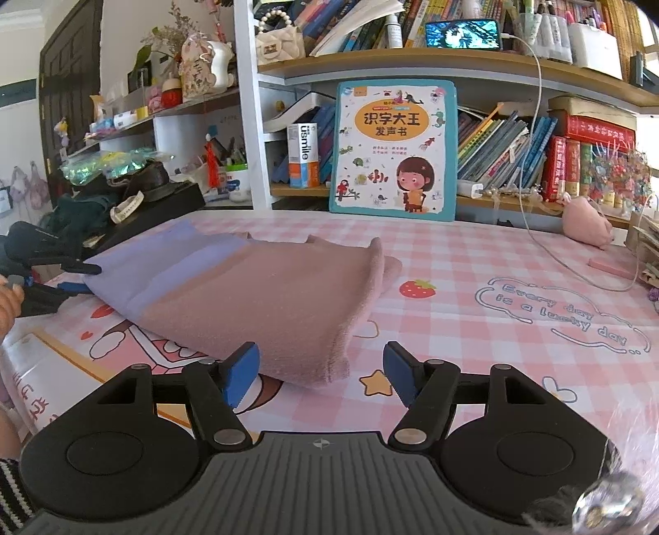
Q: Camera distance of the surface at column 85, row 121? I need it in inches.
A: 49.8 inches
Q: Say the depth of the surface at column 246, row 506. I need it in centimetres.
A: 3.8 centimetres
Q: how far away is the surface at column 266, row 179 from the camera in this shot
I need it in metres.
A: 0.663 metres
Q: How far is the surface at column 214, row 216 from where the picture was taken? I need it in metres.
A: 0.667 metres
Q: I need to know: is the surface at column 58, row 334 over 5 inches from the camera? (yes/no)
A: Yes
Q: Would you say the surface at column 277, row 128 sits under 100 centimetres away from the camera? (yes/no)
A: Yes
